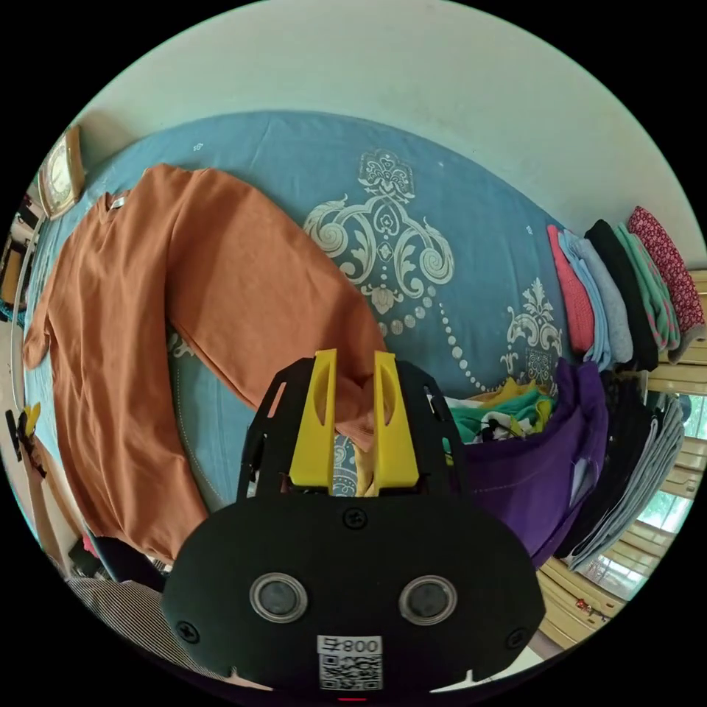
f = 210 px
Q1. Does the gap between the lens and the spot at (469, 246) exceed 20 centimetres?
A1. yes

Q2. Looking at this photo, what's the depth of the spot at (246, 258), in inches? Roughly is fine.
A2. 11 inches

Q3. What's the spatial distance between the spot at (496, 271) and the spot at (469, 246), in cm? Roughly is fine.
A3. 9 centimetres

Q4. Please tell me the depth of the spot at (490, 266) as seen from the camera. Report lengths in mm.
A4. 370 millimetres

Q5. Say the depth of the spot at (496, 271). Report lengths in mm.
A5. 373 millimetres

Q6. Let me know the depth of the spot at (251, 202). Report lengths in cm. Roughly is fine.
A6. 27 centimetres

